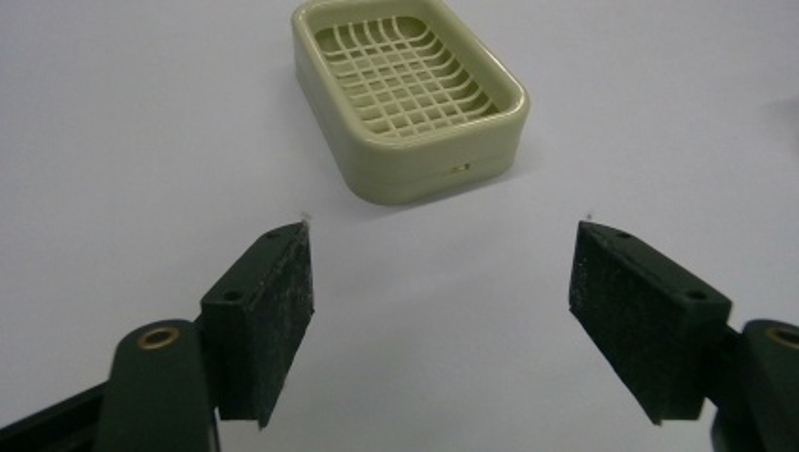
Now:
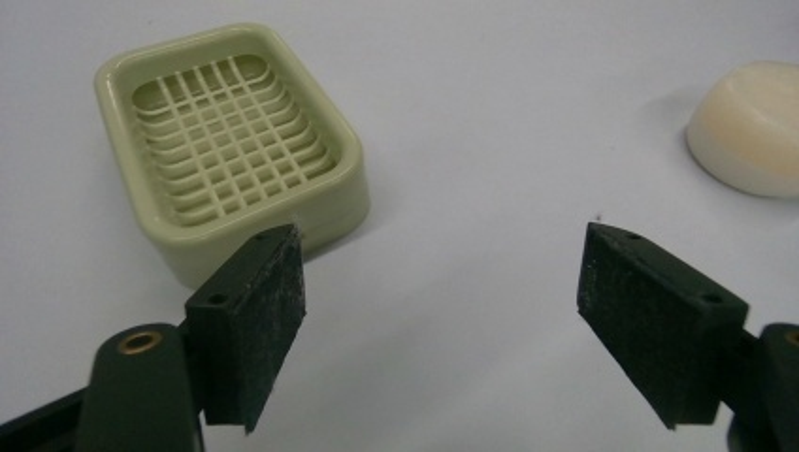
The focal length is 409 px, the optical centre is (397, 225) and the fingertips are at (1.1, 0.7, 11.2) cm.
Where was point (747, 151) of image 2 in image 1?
out of view
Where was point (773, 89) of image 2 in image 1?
out of view
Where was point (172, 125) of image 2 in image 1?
[348, 65]
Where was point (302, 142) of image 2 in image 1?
[462, 92]
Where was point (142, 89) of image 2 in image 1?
[320, 34]
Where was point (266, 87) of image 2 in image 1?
[425, 45]
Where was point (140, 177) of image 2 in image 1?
[343, 95]
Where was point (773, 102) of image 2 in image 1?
out of view
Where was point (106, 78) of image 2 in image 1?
[301, 17]
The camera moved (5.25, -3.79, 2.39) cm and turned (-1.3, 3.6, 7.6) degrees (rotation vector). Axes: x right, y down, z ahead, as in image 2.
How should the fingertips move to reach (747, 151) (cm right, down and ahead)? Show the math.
In image 1: out of view, so can't triangulate
Depth by eye ≈ 18.0 cm
Right of the camera ≈ 15.6 cm
Down from the camera ≈ -3.3 cm
From the fingertips = (right, down, depth) − fingertips = (15.6, -3.3, 18.0) − (1.1, 0.7, 11.2) = (14.5, -4.0, 6.8) cm
If I closed now, would that point be between the fingertips? no
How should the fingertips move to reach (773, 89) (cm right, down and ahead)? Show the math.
In image 1: out of view, so can't triangulate
Depth by eye ≈ 18.5 cm
Right of the camera ≈ 17.2 cm
Down from the camera ≈ -6.2 cm
From the fingertips = (right, down, depth) − fingertips = (17.2, -6.2, 18.5) − (1.1, 0.7, 11.2) = (16.1, -6.9, 7.3) cm
If I closed now, would that point be between the fingertips? no
